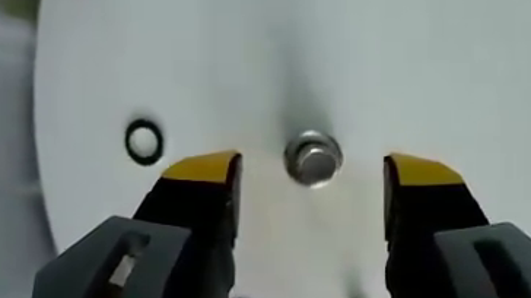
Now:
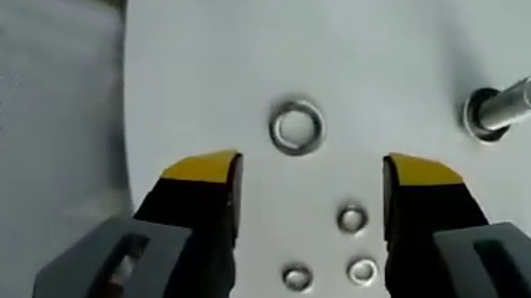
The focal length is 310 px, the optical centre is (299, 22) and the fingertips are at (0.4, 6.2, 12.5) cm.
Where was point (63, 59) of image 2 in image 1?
out of view
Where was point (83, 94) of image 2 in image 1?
[3, 93]
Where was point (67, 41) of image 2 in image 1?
out of view
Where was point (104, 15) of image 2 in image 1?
[17, 29]
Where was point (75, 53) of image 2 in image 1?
out of view
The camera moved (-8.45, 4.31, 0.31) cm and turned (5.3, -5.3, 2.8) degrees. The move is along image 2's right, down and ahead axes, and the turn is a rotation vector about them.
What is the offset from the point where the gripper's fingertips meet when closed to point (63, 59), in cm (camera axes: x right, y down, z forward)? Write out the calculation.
In image 1: out of view, so can't triangulate
Depth by eye ≈ 19.2 cm
Right of the camera ≈ -18.6 cm
Down from the camera ≈ 2.9 cm
From the fingertips = (right, down, depth) − fingertips = (-18.6, 2.9, 19.2) − (0.4, 6.2, 12.5) = (-19.0, -3.3, 6.7) cm
Between the fingers? no
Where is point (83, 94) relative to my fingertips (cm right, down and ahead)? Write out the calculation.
In image 1: (3, 93)
Lens distortion: too large to triangulate
Depth by eye ≈ 19.8 cm
Right of the camera ≈ -17.1 cm
Down from the camera ≈ 5.7 cm
From the fingertips = (right, down, depth) − fingertips = (-17.1, 5.7, 19.8) − (0.4, 6.2, 12.5) = (-17.5, -0.5, 7.3) cm
Between the fingers? no
